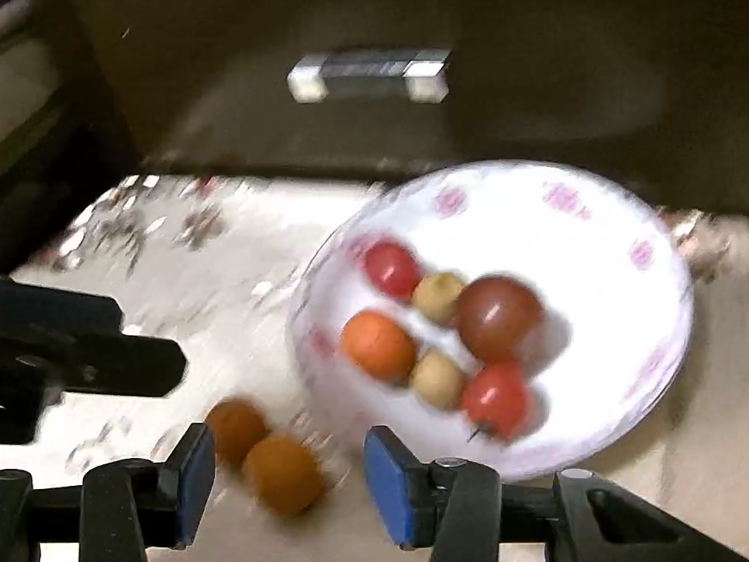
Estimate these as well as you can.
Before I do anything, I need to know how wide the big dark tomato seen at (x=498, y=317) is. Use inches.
Around 1.4 inches across.
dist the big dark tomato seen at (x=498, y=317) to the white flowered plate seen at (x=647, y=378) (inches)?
~2.6 inches
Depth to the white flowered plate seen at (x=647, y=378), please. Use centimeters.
Its depth is about 19.0 centimeters.
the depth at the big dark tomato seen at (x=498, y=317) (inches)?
Around 8.6 inches.
